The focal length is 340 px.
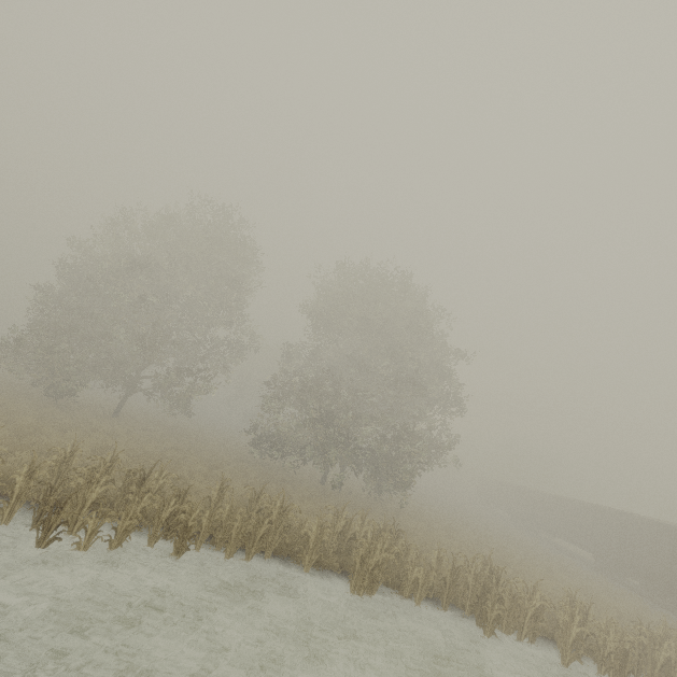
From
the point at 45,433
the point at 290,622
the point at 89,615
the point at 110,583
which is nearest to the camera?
the point at 89,615

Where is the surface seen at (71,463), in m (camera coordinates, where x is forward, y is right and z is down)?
(9.90, -7.69, 3.61)

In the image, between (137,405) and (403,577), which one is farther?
(137,405)

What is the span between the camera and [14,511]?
8.00 m

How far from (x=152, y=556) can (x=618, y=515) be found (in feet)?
104

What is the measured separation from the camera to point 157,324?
904 inches

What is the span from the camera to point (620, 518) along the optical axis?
83.5ft

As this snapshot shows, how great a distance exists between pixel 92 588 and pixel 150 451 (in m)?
12.6

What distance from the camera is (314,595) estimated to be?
9.87m

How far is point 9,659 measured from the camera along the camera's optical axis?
5.12 m

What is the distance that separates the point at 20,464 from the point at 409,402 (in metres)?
21.0

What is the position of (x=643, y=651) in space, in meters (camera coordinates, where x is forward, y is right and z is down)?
(11.23, 9.97, 10.26)

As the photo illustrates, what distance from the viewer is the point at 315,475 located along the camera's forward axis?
30635 millimetres

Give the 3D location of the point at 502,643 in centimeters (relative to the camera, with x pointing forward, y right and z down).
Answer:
(1073, 512, 954)

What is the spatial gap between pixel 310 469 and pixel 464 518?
1651cm

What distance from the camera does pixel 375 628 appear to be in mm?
9342

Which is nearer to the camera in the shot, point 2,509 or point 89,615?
point 89,615

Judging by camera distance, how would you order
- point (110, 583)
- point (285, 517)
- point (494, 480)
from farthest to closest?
point (494, 480), point (285, 517), point (110, 583)

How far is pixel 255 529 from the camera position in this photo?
1046 centimetres

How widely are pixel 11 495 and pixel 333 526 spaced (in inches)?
365

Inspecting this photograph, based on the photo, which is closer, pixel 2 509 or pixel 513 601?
pixel 2 509

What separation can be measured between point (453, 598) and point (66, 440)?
16.6 metres
